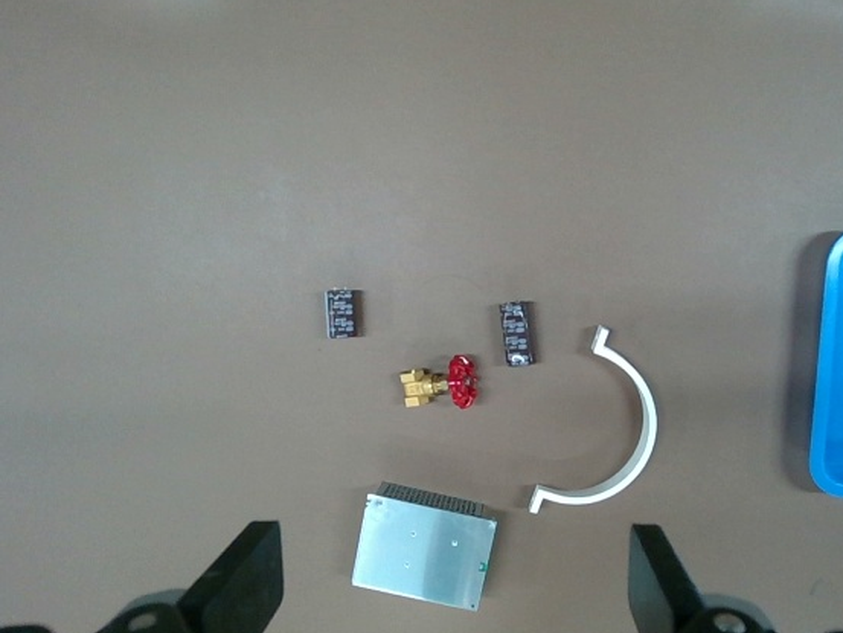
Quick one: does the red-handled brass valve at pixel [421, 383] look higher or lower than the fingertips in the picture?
higher

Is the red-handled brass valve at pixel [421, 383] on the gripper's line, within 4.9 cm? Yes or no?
no

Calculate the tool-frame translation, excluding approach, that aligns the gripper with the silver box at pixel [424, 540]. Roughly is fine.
left 6 cm, down 18 cm

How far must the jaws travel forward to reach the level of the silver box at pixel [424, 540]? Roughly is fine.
40 cm

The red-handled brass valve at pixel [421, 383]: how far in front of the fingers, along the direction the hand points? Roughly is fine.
41 cm

